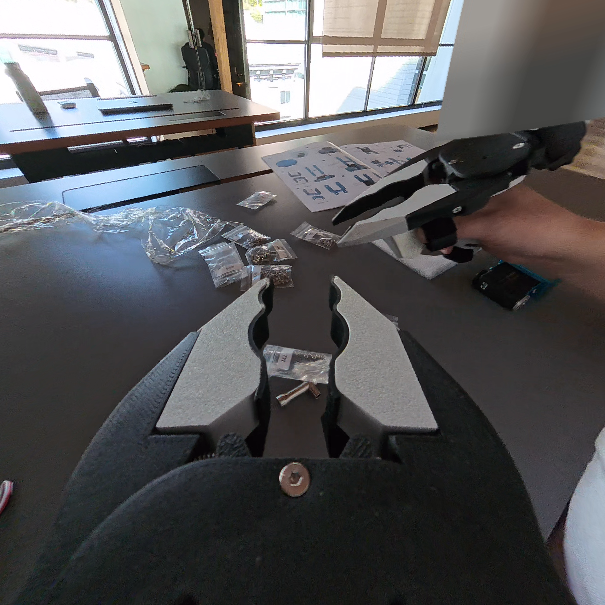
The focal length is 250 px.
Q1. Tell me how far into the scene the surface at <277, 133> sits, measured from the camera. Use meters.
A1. 3.367 m

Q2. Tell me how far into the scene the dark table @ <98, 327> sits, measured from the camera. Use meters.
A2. 0.247 m

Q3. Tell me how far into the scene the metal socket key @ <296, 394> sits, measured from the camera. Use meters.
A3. 0.200 m

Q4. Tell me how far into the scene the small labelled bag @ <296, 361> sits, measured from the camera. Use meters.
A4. 0.222 m

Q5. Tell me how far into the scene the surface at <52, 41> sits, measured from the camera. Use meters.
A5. 2.132 m

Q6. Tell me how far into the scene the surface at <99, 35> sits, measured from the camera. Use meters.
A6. 2.239 m

